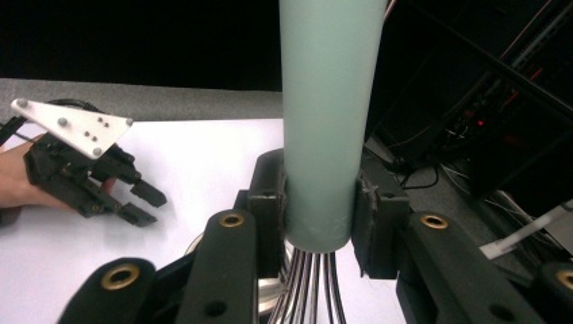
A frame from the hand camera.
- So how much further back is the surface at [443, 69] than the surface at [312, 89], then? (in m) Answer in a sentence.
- The additional distance from the camera to the surface at [443, 69], beyond the surface at [312, 89], is 1.31m.
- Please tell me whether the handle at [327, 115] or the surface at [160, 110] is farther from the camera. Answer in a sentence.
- Of the handle at [327, 115] and the surface at [160, 110], the one with the larger depth is the surface at [160, 110].
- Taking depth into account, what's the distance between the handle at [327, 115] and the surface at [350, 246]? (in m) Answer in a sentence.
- The segment joining the handle at [327, 115] and the surface at [350, 246] has a length of 0.41m.
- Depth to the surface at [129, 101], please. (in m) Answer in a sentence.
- The distance from the camera to the surface at [129, 101] is 1.28m.
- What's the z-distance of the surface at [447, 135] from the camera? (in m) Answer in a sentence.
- The camera depth at the surface at [447, 135] is 1.68m.
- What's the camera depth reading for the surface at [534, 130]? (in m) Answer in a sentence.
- In camera coordinates, the surface at [534, 130] has a depth of 1.46m.
